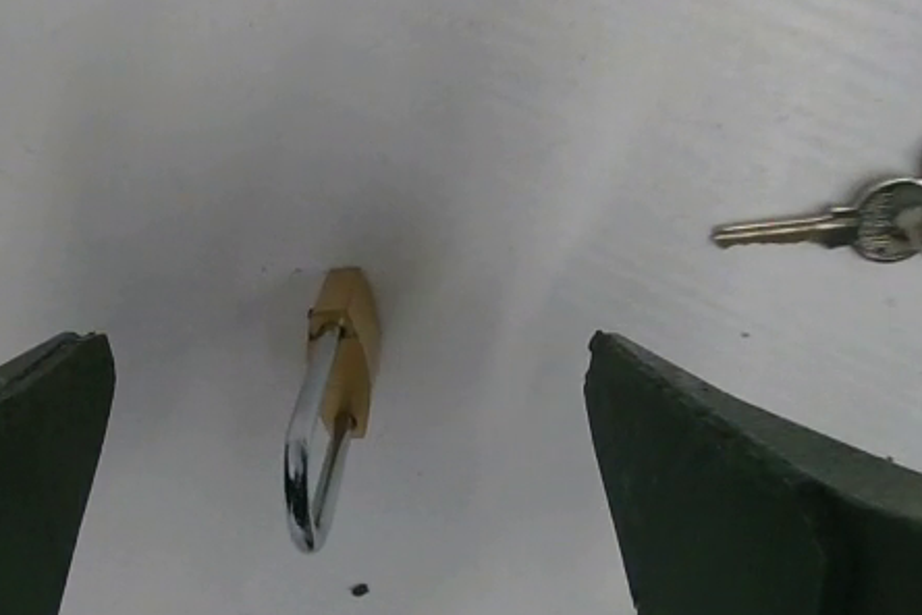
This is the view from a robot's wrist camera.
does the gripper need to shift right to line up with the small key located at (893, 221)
Yes.

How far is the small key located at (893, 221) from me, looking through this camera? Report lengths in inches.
6.6

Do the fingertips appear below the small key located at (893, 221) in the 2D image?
Yes.

